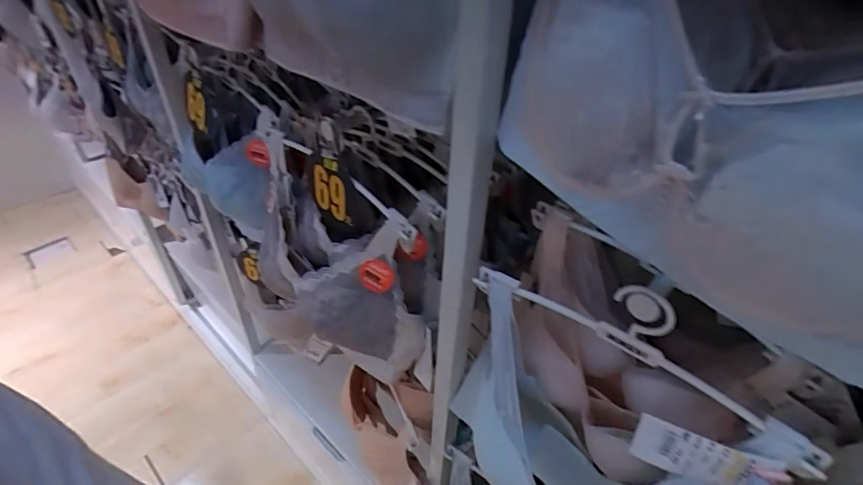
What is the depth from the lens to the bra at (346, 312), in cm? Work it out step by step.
Edges: (332, 263), (397, 381)
Actual size parallel to the image plane ≈ 17.1 cm
Size in the image = √((397 − 332)² + (381 − 263)²) = 135 px
Focal length ≈ 480 px
Distance = focal length × actual size / size in the image = 480 × 17.1 / 135 = 60.8 cm
